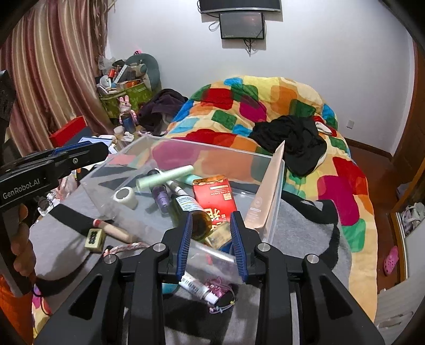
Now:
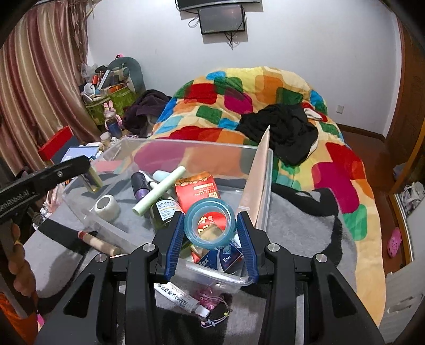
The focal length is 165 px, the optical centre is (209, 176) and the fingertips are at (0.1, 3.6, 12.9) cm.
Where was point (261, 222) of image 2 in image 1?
[271, 224]
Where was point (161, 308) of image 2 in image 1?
[173, 295]
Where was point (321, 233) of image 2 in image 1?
[321, 239]
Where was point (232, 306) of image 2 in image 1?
[238, 295]
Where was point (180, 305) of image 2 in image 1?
[191, 291]
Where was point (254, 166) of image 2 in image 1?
[268, 174]
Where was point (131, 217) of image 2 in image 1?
[149, 209]
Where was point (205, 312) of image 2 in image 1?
[214, 299]
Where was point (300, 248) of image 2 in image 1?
[303, 251]
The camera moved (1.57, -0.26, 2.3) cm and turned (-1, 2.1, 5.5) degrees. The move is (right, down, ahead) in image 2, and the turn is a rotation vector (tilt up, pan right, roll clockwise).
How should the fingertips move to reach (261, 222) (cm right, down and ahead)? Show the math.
Same point in image 1: (271, 224)
Lens distortion: small
With the camera's turn undone = (271, 224) rotated by (1, -2.1, -5.5) degrees = (268, 215)
Disparity in x = 268 - 261 = 7 px, too small to triangulate
Estimated depth ~ 11.9 cm
Right of the camera ~ 4.1 cm
Down from the camera ~ 3.6 cm
From the fingertips = (right, down, depth) - fingertips = (4.1, 3.6, 11.9) - (0.1, 3.6, 12.9) = (4.0, 0.0, -1.0) cm
Between the fingers? maybe
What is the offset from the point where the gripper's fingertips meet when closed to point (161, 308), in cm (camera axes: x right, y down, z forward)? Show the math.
Same point in image 1: (173, 295)
Lens distortion: too large to triangulate
Estimated depth ~ 12.2 cm
Right of the camera ~ -4.9 cm
Down from the camera ~ 13.5 cm
From the fingertips = (right, down, depth) - fingertips = (-4.9, 13.5, 12.2) - (0.1, 3.6, 12.9) = (-5.0, 9.9, -0.7) cm
Between the fingers? no
